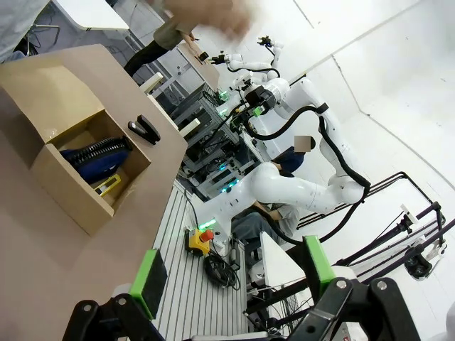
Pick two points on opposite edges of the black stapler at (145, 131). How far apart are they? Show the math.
Actual size ~ 9.8 cm
Edge pixels: (135, 121), (156, 142)
Size in the image = sqrt((156 - 135)**2 + (142 - 121)**2) = 30 px
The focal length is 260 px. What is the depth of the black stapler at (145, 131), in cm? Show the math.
Distance from the camera = focal length * actual size / size in the image = 260 * 9.8 / 30 = 84.9 cm
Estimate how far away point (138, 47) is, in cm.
341.3
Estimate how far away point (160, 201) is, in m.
0.72
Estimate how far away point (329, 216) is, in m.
2.90
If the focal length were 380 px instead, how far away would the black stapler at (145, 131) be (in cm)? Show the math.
Distance from the camera = focal length * actual size / size in the image = 380 * 9.8 / 30 = 124.1 cm
